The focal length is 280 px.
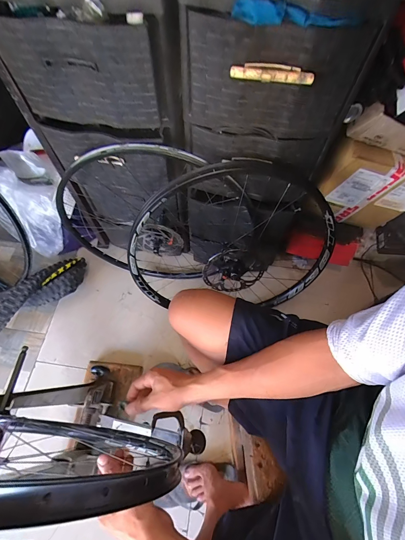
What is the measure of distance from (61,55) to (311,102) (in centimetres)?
46.0

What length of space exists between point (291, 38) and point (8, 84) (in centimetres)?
58.0

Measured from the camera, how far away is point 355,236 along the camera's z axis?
98.5cm

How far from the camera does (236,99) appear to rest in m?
0.546

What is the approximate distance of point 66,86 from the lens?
0.552 meters

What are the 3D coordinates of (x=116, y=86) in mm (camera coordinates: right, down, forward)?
(-163, -345, 534)

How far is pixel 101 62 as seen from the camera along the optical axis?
50.0cm

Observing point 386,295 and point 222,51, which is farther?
point 386,295

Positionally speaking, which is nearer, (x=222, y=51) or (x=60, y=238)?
(x=222, y=51)

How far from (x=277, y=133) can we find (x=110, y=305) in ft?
2.668

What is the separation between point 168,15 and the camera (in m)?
0.468

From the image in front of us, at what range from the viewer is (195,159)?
63.6 centimetres

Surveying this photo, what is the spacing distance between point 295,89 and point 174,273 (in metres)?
0.748

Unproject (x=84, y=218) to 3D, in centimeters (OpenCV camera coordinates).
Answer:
(-41.9, -18.4, 100.9)

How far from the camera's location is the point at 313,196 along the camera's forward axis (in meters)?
0.695

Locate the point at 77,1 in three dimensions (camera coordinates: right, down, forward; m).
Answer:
(-0.202, -0.434, 0.458)

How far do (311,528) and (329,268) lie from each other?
0.846m

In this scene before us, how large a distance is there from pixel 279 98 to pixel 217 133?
0.477 feet

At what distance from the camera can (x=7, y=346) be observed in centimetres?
101.5

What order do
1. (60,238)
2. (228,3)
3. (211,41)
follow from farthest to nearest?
(60,238) → (211,41) → (228,3)

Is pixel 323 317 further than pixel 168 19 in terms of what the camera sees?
Yes

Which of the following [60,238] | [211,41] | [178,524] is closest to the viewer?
[211,41]

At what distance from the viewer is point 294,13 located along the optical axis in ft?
1.399
